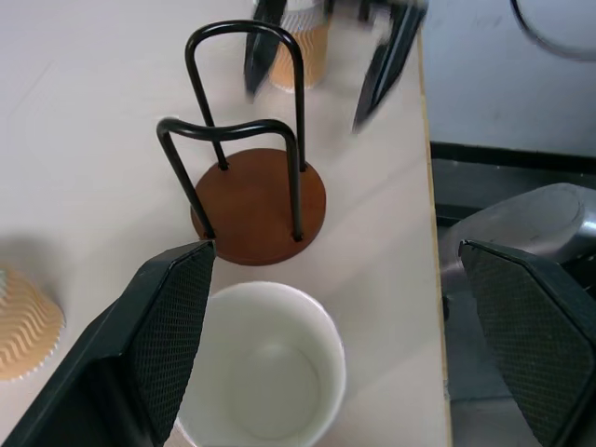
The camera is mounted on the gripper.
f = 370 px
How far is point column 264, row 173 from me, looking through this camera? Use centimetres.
Approximately 29cm
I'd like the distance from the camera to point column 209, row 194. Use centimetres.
Approximately 28cm
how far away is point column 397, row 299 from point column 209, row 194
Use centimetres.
Approximately 16cm
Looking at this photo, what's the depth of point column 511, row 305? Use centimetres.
Approximately 8cm
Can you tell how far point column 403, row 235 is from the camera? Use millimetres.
Approximately 268mm
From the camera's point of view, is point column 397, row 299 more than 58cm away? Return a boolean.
False
